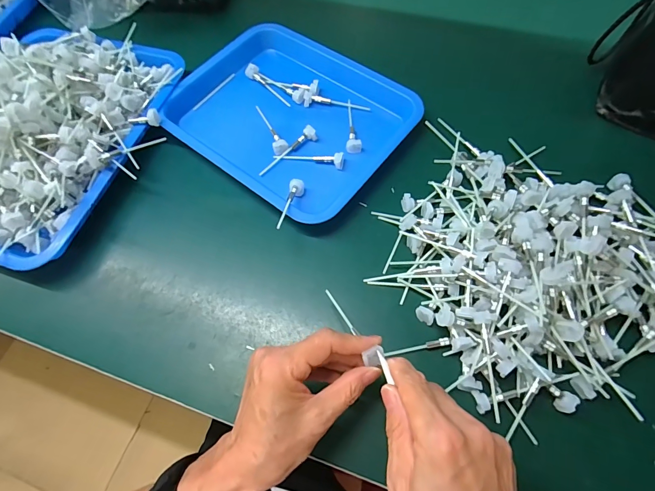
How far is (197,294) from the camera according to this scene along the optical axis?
0.373 metres

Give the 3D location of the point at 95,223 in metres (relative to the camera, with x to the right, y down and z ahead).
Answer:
(-0.275, -0.026, 0.424)

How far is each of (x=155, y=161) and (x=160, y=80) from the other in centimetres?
11.8

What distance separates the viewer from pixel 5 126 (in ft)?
1.225

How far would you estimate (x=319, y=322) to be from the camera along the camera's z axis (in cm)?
35.4

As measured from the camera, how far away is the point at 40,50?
423mm

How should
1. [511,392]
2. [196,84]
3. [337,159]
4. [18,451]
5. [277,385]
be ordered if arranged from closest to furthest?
[277,385], [511,392], [337,159], [196,84], [18,451]

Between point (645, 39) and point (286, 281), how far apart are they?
466 mm

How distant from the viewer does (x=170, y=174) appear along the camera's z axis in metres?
0.437

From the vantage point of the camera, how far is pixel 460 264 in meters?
0.331

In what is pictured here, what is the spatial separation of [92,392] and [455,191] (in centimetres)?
122.2

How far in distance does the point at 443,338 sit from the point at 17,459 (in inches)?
53.87

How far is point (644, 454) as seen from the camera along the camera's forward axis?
0.298m

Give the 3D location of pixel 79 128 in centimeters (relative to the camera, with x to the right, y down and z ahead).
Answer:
(-28.2, -13.3, 40.7)

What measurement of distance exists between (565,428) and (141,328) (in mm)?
399

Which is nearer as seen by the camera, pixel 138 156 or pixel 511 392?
pixel 511 392

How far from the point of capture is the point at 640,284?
32.7 cm

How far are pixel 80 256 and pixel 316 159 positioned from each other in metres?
0.297

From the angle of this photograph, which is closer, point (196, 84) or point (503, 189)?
point (503, 189)

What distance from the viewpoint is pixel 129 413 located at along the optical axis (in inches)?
41.11

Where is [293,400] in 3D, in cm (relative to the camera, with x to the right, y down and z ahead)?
(-2.3, 10.2, 23.7)

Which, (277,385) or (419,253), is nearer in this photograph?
(277,385)

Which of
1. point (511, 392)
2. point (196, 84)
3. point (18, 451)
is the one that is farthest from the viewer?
point (18, 451)
